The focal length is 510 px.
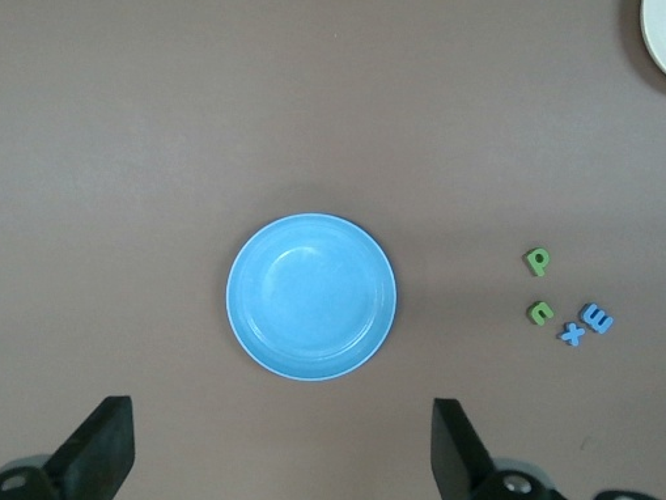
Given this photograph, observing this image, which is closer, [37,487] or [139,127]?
[37,487]

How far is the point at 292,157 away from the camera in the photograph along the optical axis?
1.993 feet

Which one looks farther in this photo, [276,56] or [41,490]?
[276,56]

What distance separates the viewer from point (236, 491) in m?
0.64

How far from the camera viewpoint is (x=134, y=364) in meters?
0.62

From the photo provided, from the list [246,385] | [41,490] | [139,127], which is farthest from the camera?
[246,385]

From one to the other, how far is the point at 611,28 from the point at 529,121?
0.15 m

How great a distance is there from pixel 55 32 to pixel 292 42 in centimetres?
27.8

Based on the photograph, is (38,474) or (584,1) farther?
(584,1)

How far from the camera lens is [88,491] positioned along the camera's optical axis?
12.2 centimetres

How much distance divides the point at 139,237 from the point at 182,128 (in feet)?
0.46

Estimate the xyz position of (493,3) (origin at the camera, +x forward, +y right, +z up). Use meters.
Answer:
(0.606, 0.193, 0.297)

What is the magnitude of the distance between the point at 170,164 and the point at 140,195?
53 millimetres

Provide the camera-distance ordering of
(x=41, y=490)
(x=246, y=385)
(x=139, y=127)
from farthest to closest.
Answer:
(x=246, y=385), (x=139, y=127), (x=41, y=490)

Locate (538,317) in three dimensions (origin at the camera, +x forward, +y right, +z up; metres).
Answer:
(0.643, 0.256, -0.084)

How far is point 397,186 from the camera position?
620 mm

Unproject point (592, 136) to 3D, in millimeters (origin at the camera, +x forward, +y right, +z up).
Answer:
(630, 319, 140)

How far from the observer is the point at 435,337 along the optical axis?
642mm

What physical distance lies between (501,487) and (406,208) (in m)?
0.53

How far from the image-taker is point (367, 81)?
1.984 ft

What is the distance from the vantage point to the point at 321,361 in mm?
623

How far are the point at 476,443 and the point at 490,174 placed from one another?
54.2 centimetres

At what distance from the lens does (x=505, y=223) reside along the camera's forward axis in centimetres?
63.4
